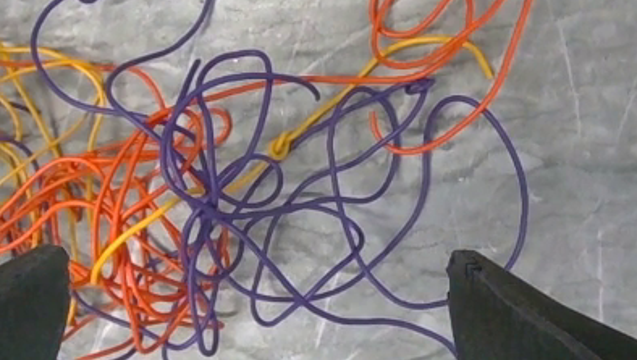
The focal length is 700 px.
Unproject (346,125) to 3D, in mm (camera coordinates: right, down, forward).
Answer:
(9, -19, 239)

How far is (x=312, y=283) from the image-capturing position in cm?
25.3

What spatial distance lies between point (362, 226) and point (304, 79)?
0.06m

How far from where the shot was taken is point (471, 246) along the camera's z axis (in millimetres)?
238

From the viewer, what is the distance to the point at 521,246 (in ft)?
0.71

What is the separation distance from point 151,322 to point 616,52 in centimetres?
17.9

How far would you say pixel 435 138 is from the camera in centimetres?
23.3

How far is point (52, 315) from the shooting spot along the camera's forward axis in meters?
0.14

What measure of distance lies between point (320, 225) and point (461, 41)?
0.08 m

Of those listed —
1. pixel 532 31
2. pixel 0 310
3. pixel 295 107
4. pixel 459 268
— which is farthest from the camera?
pixel 295 107

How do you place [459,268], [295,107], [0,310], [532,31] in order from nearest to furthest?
[0,310]
[459,268]
[532,31]
[295,107]

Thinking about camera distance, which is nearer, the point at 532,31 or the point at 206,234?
the point at 532,31

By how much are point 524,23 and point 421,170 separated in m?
0.06

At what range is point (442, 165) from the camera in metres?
0.23

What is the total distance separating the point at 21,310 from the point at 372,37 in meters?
0.14

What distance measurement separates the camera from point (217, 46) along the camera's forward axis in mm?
243

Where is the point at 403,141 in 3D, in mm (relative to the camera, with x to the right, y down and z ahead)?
(28, -13, 236)

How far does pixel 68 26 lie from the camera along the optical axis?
254mm

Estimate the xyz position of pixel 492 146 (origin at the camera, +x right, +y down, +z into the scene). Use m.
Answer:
(0.056, -0.011, 0.230)

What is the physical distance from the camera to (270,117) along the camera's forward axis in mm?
244

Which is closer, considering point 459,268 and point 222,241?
point 459,268

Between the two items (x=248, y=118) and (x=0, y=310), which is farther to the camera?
(x=248, y=118)

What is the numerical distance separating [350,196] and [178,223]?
0.06 m
